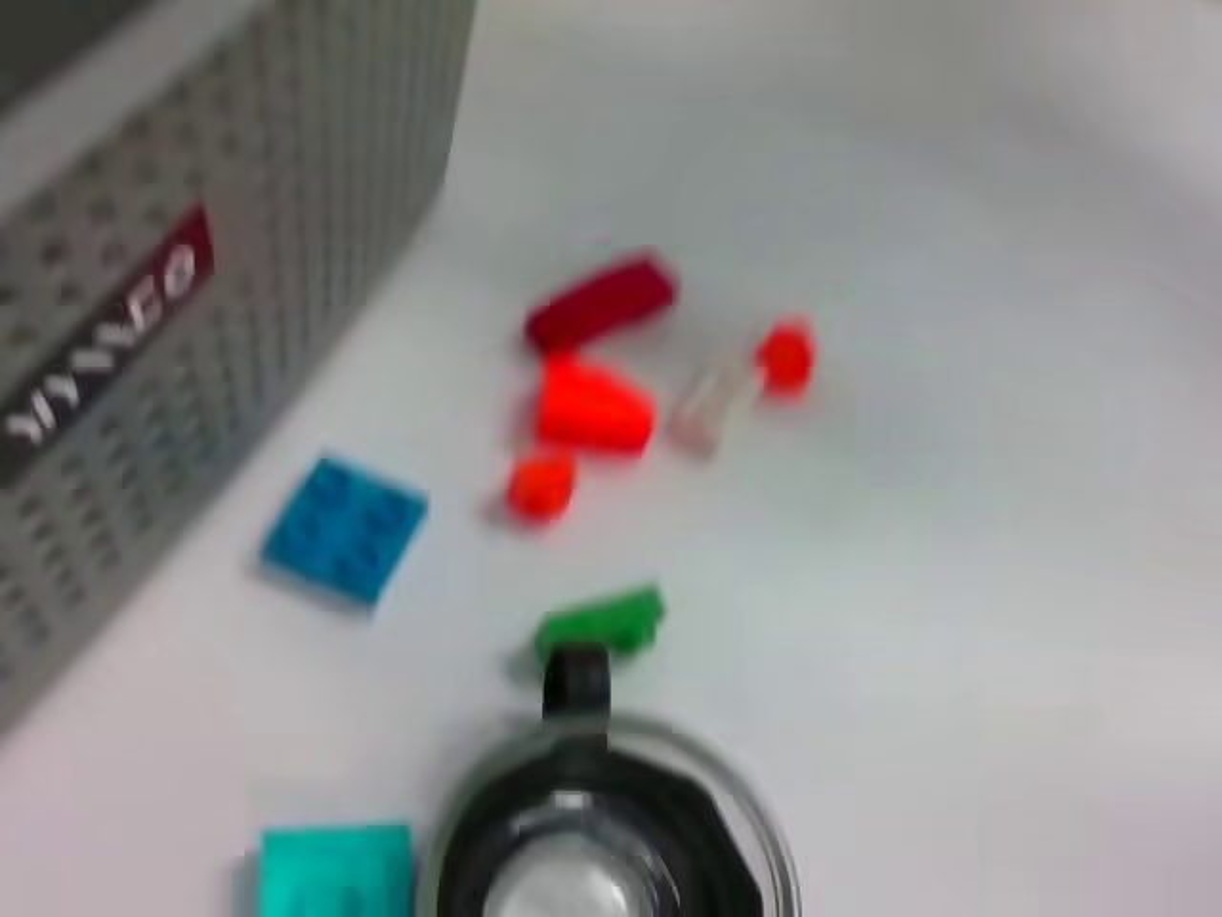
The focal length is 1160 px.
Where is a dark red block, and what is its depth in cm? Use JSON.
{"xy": [634, 291], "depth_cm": 35.8}
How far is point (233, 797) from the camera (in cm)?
27.0
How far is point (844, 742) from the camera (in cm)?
30.7
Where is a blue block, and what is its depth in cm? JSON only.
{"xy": [340, 535], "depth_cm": 29.8}
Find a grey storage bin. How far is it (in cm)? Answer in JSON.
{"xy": [184, 272], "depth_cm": 21.5}
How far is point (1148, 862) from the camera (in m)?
0.307
